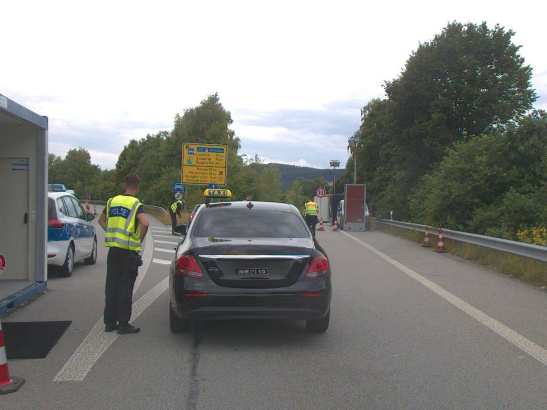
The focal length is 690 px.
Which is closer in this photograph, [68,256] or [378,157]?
[68,256]

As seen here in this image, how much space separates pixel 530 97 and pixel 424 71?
6.76 meters

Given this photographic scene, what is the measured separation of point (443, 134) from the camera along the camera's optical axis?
4031cm

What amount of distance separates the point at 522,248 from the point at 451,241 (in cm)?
779

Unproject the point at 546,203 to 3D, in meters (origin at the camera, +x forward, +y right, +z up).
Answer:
(20.32, 8.06, 0.03)

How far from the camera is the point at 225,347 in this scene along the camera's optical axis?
6.43 metres

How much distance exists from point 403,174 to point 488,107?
27.7 ft

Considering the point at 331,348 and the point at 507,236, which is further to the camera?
the point at 507,236

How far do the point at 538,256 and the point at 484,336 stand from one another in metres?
6.66

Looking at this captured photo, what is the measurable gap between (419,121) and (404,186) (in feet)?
14.8

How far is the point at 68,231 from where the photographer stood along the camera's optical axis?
534 inches

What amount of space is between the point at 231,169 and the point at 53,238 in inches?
1925

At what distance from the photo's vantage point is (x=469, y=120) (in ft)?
134

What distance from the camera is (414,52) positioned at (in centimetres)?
4246

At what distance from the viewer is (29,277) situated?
1179 cm

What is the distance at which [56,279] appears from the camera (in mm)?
13487

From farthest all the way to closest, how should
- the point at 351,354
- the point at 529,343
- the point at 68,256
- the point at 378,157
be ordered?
the point at 378,157, the point at 68,256, the point at 529,343, the point at 351,354

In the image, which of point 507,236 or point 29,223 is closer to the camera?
point 29,223

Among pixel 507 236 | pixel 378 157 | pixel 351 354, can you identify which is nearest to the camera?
pixel 351 354

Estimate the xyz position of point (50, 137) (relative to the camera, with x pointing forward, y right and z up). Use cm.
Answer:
(1192, -382, 110)

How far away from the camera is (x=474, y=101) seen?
3958 centimetres

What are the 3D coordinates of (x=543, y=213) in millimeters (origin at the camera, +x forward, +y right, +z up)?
(19428, 7611, -221)

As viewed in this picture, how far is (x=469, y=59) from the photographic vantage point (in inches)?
1579
